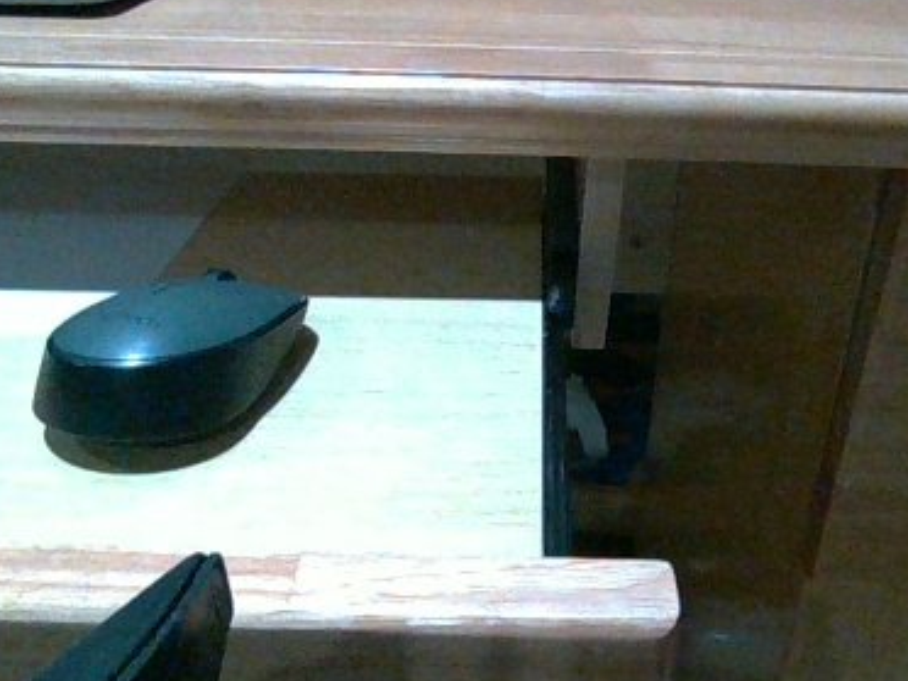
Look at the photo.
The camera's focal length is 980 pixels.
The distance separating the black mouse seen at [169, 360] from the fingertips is 19.3cm.
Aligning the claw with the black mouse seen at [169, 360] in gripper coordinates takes 10.3cm to the left and 6.0cm down.
